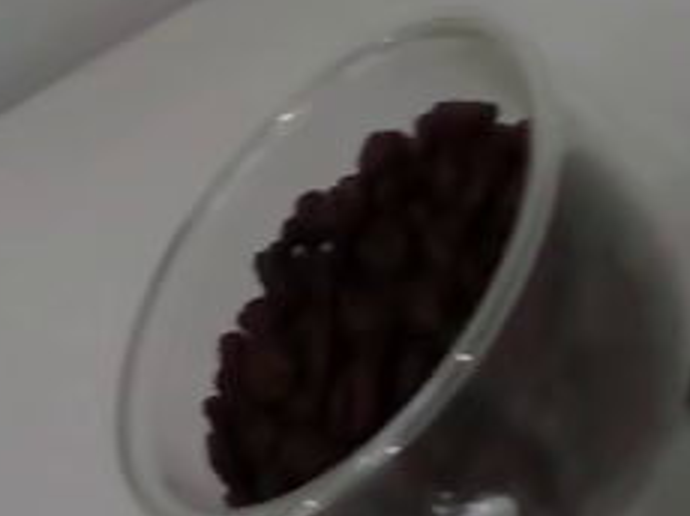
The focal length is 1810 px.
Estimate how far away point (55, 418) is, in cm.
48.2
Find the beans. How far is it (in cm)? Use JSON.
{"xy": [364, 286], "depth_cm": 28.5}
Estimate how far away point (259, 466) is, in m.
0.270
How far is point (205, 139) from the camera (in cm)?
50.5
